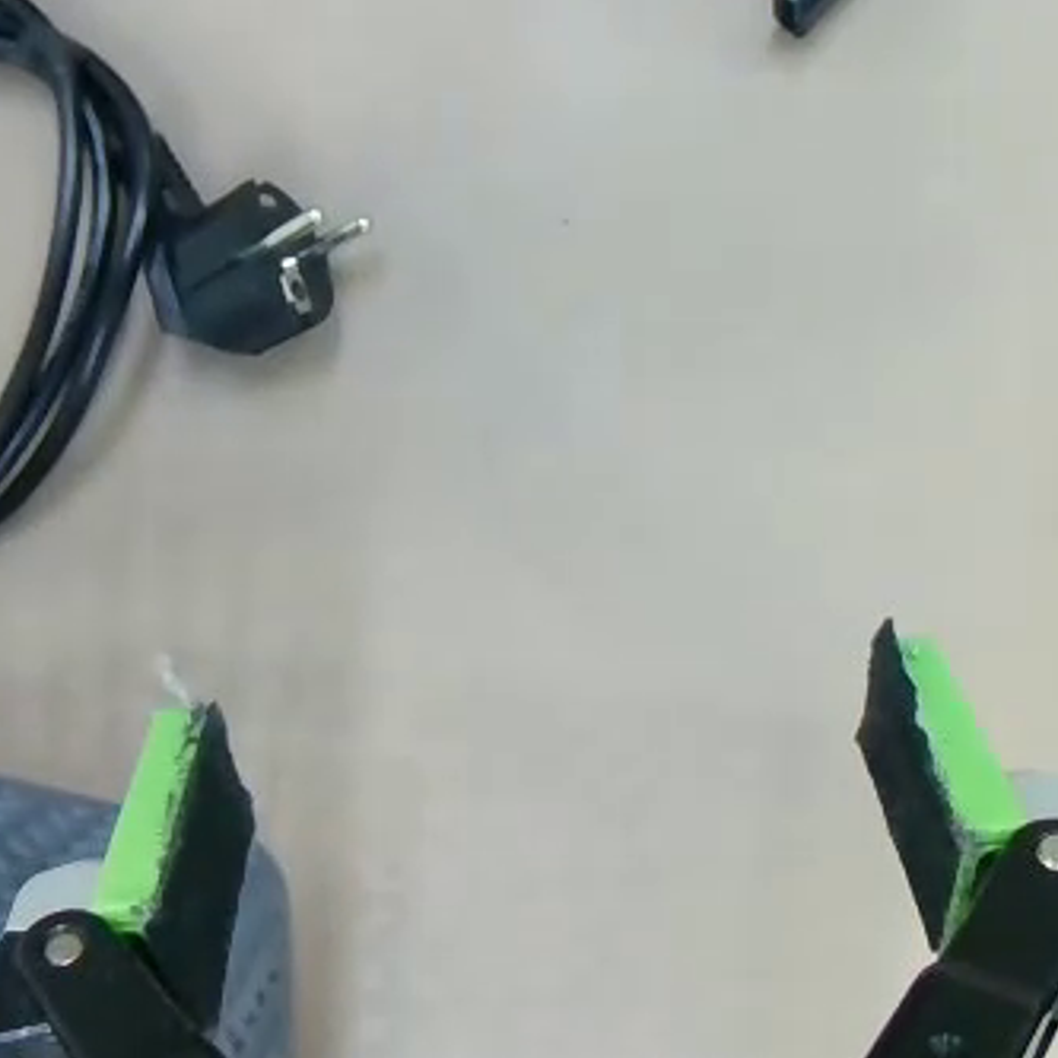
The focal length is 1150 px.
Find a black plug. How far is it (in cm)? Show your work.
Location: (239, 278)
Endpoints: (206, 345), (264, 183)
Size in pixels = √((264 − 206)² + (345 − 183)²) = 172 px
True size ≈ 4.0 cm
Depth = focal length × true size / size in pixels = 1150 × 4.0 / 172 = 26.7 cm
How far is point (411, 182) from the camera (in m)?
0.28
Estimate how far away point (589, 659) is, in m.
0.28
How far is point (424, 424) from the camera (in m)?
0.28
